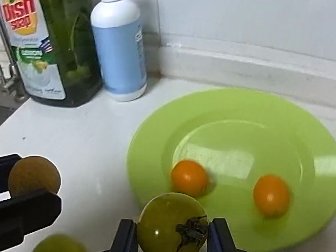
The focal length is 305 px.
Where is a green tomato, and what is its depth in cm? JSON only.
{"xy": [168, 235], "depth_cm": 11.1}
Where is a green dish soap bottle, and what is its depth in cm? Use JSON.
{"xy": [47, 28], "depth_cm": 31.8}
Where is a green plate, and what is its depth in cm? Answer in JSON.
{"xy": [315, 121], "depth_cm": 32.2}
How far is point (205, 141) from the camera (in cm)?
33.1
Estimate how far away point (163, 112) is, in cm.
35.1
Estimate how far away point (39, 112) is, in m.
0.404
